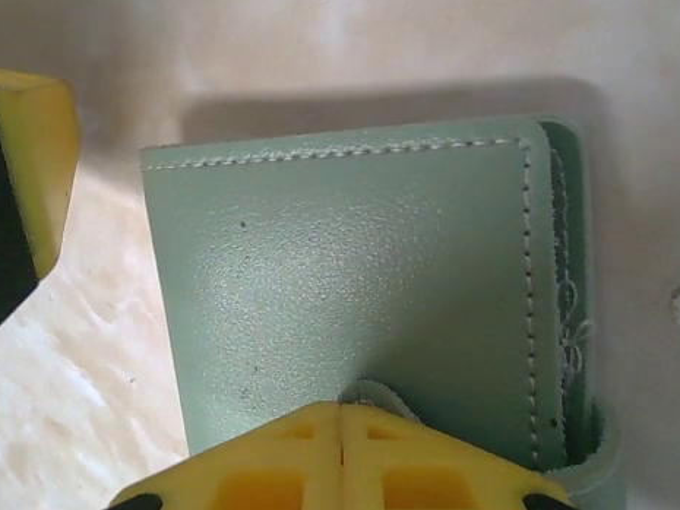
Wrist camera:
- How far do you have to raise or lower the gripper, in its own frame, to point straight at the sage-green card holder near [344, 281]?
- Up by 2.4 centimeters.
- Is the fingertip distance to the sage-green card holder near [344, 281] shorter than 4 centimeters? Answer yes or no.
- Yes.
